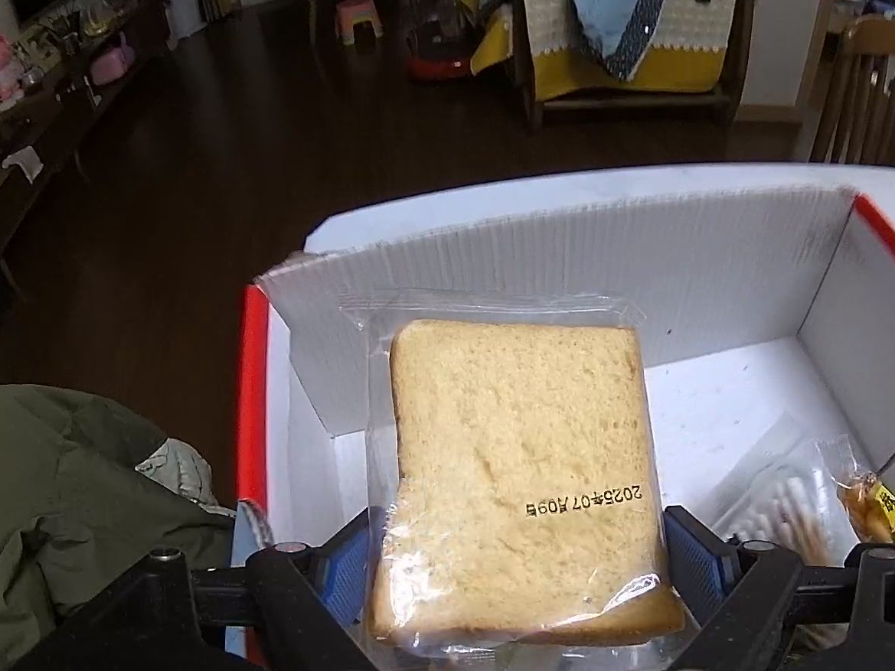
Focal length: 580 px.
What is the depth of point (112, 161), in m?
1.972
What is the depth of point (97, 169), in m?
1.940
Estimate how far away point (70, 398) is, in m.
0.376
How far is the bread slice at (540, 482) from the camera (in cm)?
14.8
